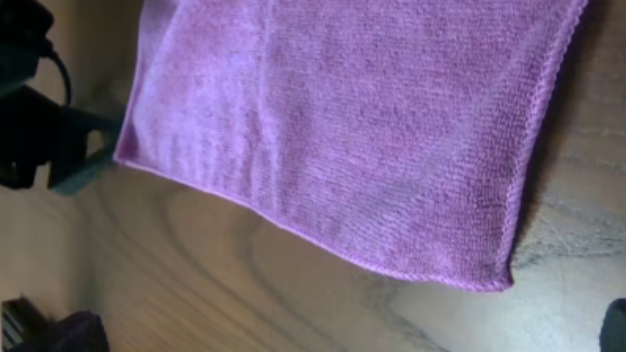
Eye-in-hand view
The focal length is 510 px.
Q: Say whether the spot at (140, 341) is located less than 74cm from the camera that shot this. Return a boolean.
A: true
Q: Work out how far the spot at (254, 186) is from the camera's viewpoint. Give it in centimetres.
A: about 26.3cm
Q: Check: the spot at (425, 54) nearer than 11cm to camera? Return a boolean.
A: false
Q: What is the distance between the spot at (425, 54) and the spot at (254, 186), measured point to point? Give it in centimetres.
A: about 11.8cm
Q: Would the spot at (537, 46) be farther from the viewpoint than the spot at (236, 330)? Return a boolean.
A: false
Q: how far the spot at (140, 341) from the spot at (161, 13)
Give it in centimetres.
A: about 23.2cm
